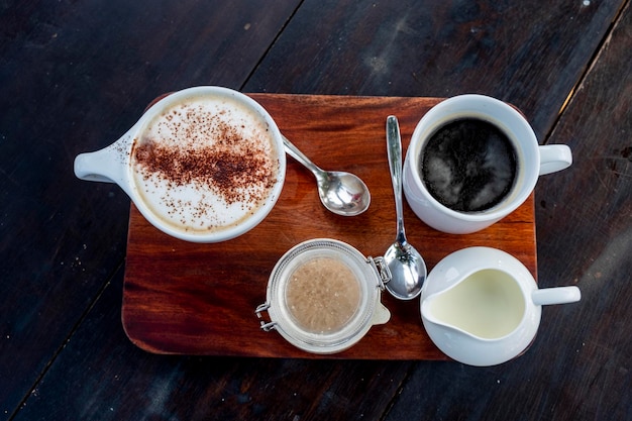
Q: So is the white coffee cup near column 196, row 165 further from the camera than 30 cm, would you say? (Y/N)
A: Y
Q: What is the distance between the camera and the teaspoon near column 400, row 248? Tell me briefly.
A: 62.5 cm or so.
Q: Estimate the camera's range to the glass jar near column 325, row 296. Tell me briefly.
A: Somewhere near 63.2 cm.
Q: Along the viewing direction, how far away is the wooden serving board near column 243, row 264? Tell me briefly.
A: I'd estimate 63.3 cm.
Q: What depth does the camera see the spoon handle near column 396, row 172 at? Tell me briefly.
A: That's 62.8 cm.
